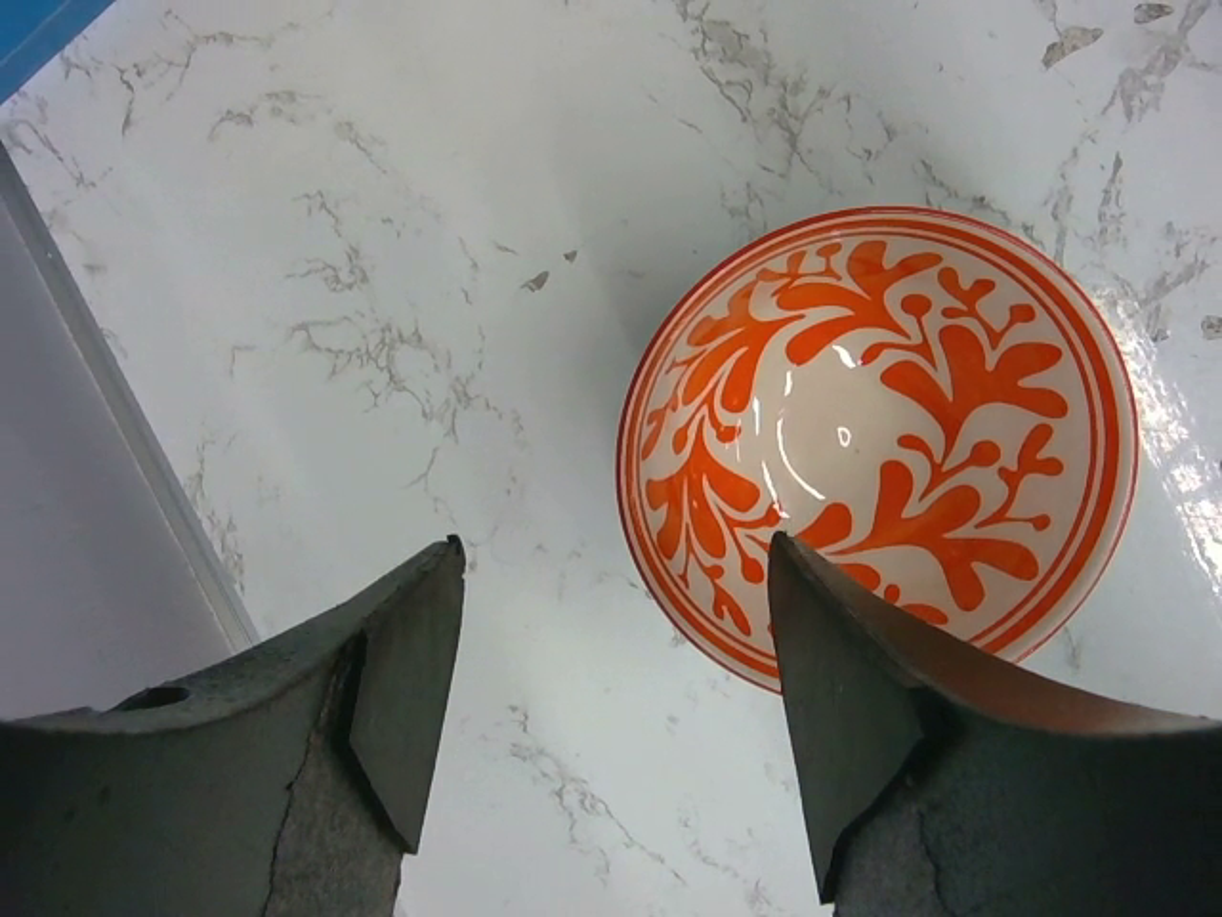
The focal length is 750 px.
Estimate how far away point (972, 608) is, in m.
0.185
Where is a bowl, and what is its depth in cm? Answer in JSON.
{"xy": [888, 386], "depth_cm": 20.8}
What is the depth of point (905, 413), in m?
0.209
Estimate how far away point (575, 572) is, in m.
0.267
